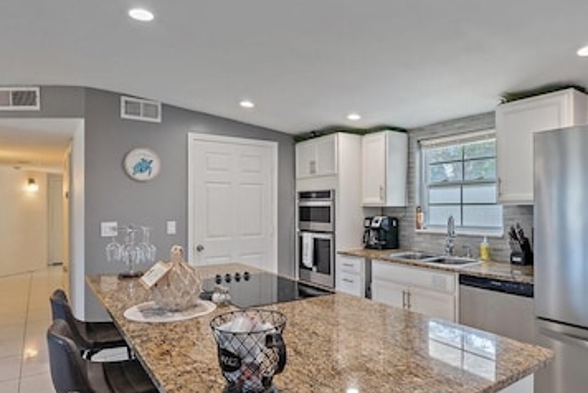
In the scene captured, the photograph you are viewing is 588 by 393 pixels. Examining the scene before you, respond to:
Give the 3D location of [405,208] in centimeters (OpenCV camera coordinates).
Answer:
(121, 14, 442)

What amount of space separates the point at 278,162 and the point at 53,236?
7.00 meters

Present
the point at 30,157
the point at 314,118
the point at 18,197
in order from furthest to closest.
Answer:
the point at 18,197 → the point at 30,157 → the point at 314,118

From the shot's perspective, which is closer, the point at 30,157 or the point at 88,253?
the point at 88,253

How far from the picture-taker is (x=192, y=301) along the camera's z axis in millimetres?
1895

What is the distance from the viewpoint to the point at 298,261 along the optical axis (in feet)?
16.7

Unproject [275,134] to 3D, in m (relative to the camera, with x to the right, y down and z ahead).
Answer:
(-0.20, -0.73, 5.07)

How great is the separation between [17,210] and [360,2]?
9.19 metres

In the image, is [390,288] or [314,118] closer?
[390,288]

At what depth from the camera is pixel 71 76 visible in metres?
3.72

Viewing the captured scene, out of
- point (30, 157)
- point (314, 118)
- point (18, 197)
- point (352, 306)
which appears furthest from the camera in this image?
point (18, 197)

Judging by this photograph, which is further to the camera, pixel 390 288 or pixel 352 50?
pixel 390 288

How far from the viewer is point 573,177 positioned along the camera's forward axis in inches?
84.0

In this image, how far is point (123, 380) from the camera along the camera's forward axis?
1.81 metres

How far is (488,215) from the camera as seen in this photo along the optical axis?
363cm

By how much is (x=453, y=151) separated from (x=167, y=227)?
2.94 meters

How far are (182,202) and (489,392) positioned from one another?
3827mm

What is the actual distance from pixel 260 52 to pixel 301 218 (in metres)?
2.60

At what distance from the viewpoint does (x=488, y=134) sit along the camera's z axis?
3632 millimetres

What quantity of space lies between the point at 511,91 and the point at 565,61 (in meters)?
0.58

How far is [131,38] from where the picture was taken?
281 cm

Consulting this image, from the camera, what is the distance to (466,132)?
378 centimetres

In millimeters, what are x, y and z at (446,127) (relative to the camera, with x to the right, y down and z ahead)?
(1485, -657, 3974)
